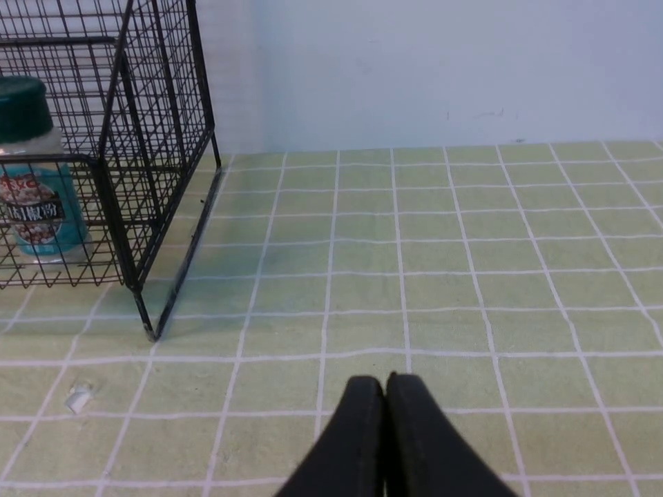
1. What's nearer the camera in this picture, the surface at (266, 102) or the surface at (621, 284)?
The surface at (621, 284).
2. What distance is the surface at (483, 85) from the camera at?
55.3cm.
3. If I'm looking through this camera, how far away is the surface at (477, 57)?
53.9cm.
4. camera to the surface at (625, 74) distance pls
54.6cm.
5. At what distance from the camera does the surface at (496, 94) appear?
55.7cm.
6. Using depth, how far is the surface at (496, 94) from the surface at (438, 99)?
5.2cm.
